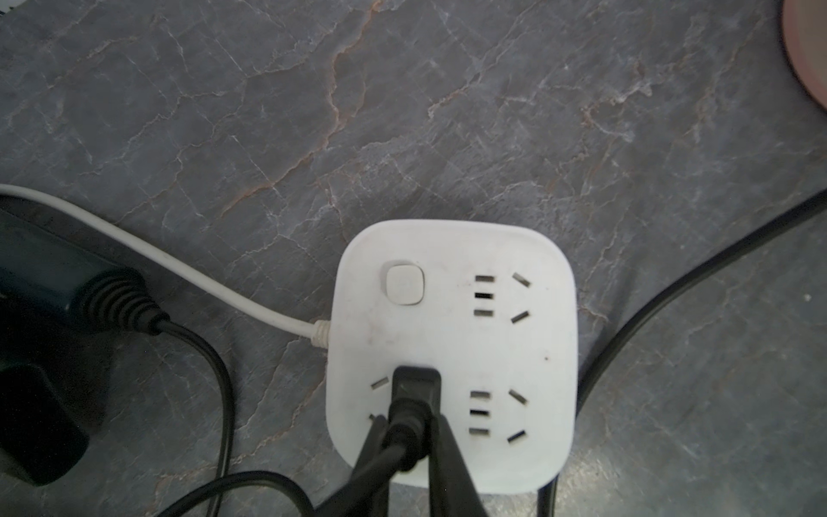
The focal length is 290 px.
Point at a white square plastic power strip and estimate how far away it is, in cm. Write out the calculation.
Location: (489, 327)
Edges: (329, 348), (577, 363)
Apparent span = sqrt((577 - 329)**2 + (363 - 348)**2) = 248 px
Real span ~ 9.7 cm
Depth = focal length * real span / apparent span = 290 * 9.7 / 248 = 11.3 cm
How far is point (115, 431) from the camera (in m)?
0.150
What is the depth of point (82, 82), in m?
0.170
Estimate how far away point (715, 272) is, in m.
0.137
